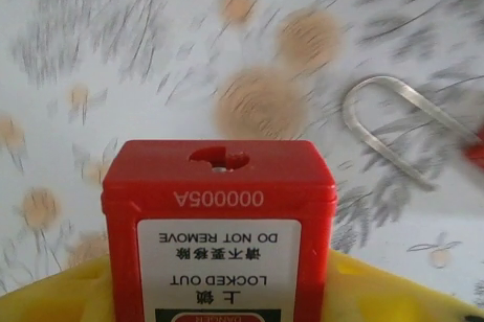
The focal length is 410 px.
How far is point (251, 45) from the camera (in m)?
0.198
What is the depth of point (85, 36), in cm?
20.5
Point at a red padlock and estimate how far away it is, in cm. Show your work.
Pixel: (220, 224)
Edge pixels: (111, 258), (326, 258)
Size in the image = 326 − 111 = 215 px
Real size ≈ 3.6 cm
Distance = focal length × real size ÷ size in the image = 410 × 3.6 ÷ 215 = 6.9 cm
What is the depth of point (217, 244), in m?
0.067
